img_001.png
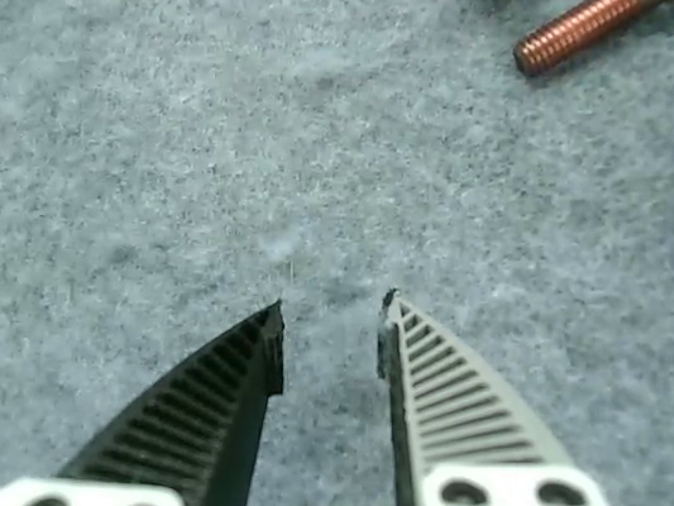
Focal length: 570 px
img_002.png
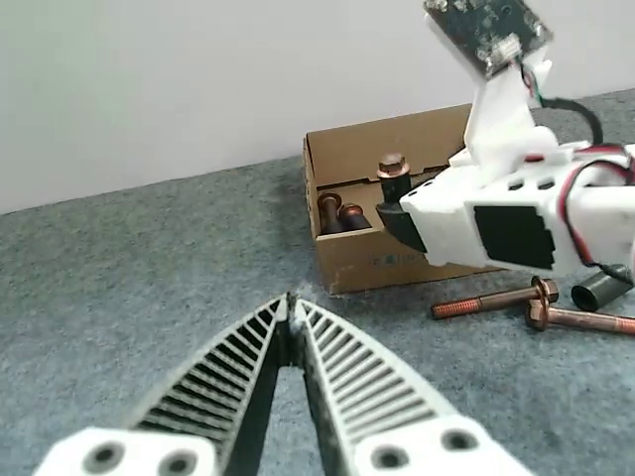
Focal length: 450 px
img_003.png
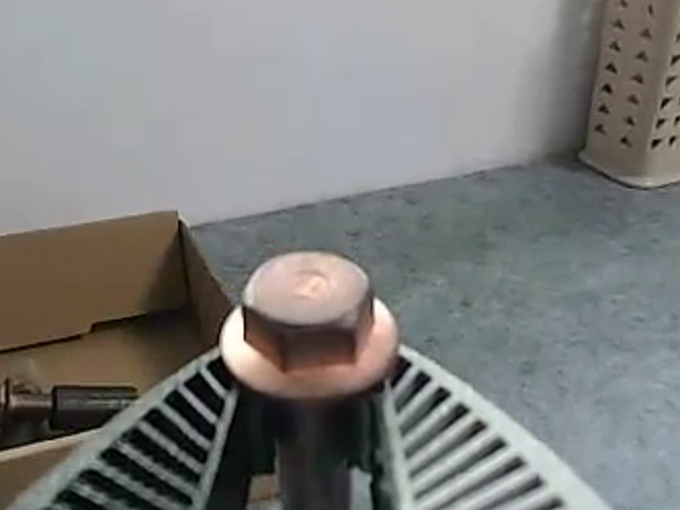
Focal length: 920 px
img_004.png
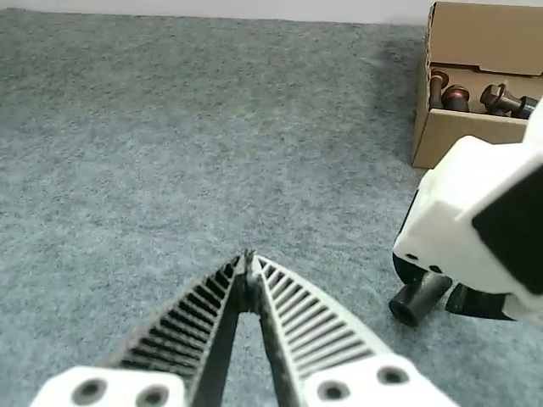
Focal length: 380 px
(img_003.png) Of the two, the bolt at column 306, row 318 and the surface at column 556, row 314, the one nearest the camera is the bolt at column 306, row 318.
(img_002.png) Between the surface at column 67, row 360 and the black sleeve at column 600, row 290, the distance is 33.8 centimetres.
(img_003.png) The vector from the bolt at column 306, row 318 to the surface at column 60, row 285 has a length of 35.7 centimetres.
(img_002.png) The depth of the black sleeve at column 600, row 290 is 26.4 centimetres.
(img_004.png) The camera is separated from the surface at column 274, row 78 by 36.3 centimetres.
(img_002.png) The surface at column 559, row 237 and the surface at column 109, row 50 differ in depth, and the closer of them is the surface at column 559, row 237.
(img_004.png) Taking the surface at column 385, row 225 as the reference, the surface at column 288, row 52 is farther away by 13.9 centimetres.
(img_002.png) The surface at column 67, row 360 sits 29.9 centimetres from the camera.
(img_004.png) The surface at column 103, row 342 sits 21.3 centimetres from the camera.
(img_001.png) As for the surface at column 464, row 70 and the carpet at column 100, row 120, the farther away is the carpet at column 100, row 120.
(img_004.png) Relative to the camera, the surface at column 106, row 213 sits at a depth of 27.1 centimetres.
